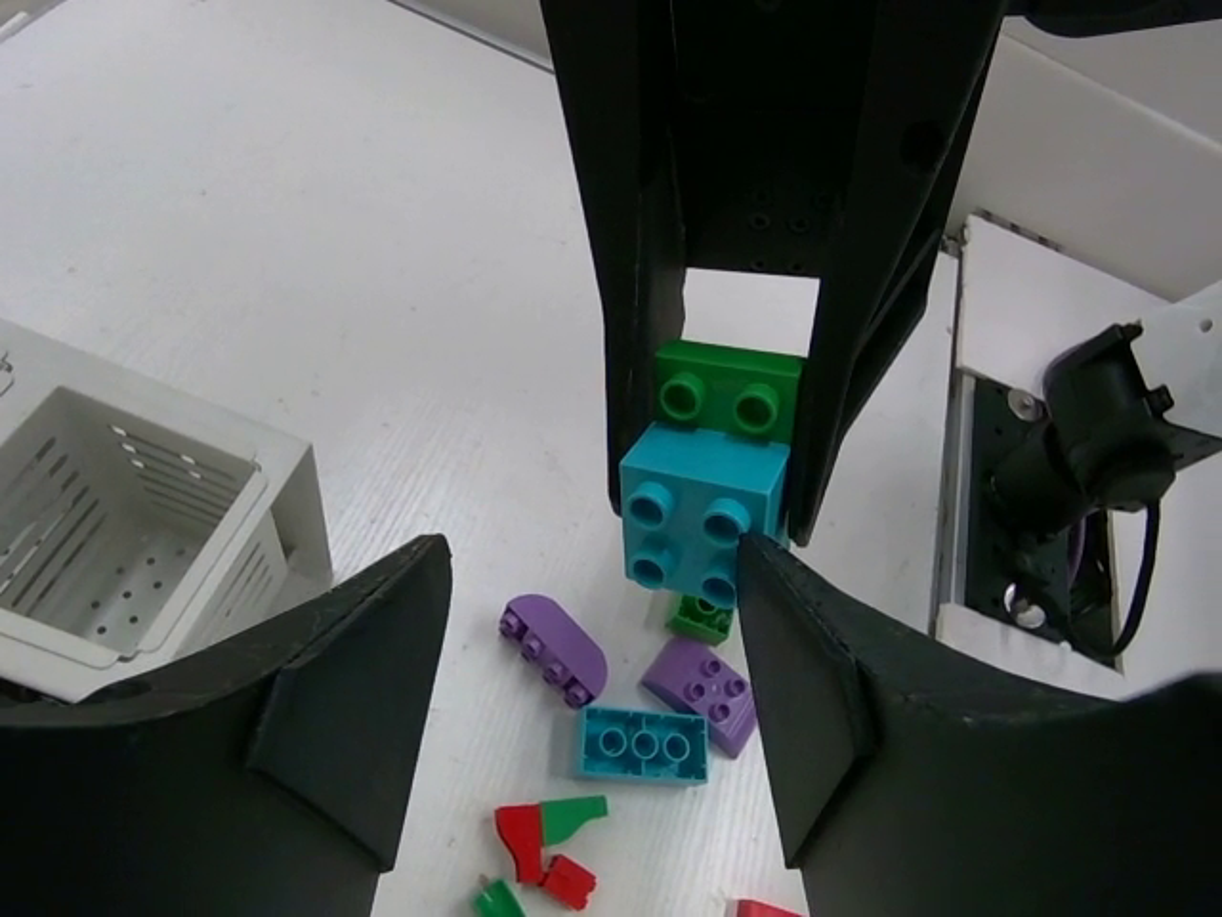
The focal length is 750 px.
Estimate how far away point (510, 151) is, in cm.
56.8
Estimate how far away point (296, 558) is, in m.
0.361
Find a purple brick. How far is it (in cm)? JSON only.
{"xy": [690, 677], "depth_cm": 38.8}
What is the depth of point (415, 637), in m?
0.124
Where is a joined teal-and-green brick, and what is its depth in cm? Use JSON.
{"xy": [715, 386], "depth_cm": 15.7}
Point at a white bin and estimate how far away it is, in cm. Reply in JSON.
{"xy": [163, 526], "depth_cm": 34.9}
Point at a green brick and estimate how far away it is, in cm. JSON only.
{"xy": [694, 619], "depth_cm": 40.9}
